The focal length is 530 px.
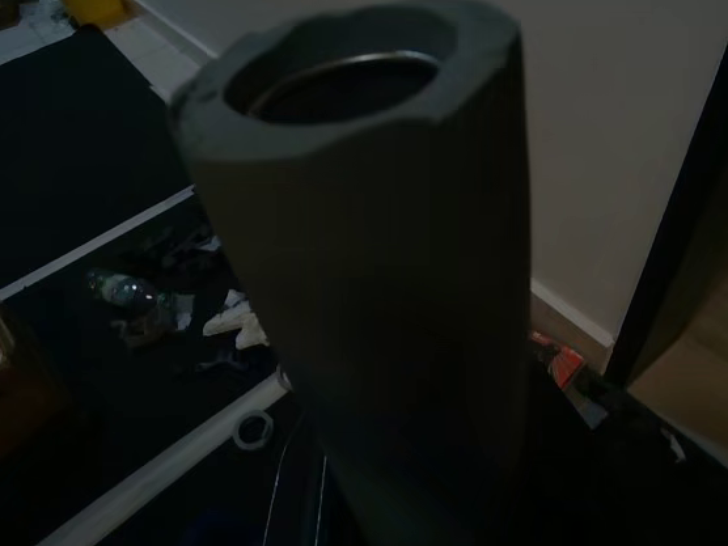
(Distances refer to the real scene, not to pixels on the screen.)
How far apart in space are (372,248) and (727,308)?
39.15 inches

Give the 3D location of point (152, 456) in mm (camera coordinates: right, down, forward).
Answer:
(-334, 289, 861)

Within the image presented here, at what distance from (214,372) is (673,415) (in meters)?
0.727

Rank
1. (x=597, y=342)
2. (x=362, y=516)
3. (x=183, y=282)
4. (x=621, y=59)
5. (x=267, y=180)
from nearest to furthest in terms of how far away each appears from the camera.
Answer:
(x=267, y=180) → (x=362, y=516) → (x=621, y=59) → (x=597, y=342) → (x=183, y=282)

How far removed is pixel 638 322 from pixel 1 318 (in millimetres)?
981

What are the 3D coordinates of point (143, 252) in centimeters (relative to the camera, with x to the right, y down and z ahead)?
(-45.8, -4.4, 111.5)

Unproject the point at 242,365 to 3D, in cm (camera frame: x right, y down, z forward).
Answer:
(-20.9, 16.0, 93.2)

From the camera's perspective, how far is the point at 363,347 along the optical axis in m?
0.062

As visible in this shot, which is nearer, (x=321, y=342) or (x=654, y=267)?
(x=321, y=342)

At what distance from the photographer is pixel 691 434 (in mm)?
749

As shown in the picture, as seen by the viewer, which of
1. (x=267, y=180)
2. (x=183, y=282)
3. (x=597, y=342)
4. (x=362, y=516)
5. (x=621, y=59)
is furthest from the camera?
(x=183, y=282)

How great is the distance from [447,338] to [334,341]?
14 millimetres

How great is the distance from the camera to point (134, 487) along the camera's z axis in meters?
0.832

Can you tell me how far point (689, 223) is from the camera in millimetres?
528

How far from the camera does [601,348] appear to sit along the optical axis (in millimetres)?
773

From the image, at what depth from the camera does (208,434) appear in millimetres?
865

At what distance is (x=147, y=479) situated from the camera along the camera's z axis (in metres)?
0.835

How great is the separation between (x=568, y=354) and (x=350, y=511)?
31.89 inches

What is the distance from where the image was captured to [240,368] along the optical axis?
0.932 meters

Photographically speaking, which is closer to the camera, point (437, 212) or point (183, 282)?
point (437, 212)

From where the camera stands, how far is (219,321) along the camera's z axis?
0.985 m

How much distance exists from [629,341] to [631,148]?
0.300 metres

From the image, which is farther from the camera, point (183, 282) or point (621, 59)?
point (183, 282)
